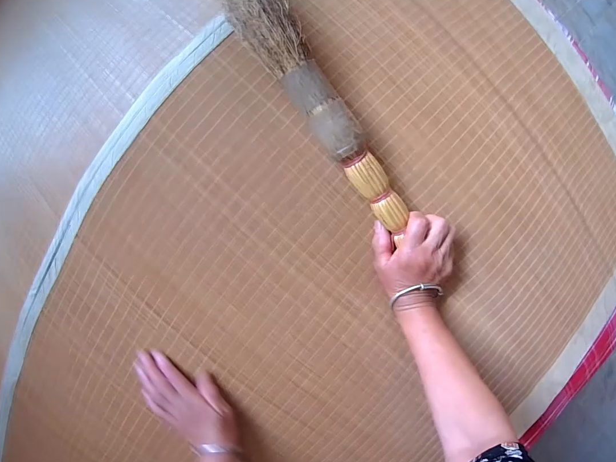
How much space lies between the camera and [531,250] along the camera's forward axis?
432mm

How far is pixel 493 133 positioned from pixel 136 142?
443 mm

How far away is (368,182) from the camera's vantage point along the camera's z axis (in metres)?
0.380

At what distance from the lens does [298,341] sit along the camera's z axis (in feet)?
1.370

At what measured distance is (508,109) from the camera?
0.410m

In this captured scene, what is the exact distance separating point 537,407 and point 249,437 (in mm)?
467

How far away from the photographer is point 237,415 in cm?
41.6

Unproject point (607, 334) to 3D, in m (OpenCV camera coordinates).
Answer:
(0.555, 0.186, 0.461)

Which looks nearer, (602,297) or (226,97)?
(226,97)

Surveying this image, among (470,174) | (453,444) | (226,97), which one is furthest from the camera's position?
(470,174)

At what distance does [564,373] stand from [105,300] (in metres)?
0.714

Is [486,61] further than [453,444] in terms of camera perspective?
Yes

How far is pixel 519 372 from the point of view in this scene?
0.441 m

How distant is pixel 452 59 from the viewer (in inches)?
15.58

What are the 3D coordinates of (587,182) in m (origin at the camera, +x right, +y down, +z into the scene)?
(0.436, -0.092, 0.429)

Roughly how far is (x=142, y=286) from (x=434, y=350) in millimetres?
353

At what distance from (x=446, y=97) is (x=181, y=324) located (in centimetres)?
43.1

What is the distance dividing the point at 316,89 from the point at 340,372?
337mm

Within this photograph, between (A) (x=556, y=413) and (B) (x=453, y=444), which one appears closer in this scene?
(B) (x=453, y=444)

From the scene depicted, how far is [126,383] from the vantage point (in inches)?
15.94

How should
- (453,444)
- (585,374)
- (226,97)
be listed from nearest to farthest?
(453,444), (226,97), (585,374)

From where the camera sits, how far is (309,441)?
0.431 meters

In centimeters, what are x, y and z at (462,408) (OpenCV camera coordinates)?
(15.2, 18.0, 29.9)
